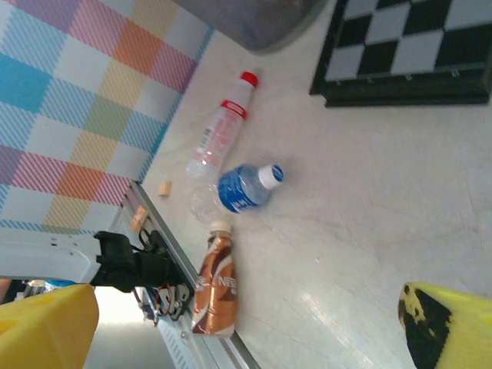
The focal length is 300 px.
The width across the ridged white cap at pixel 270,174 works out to 3.1 cm.
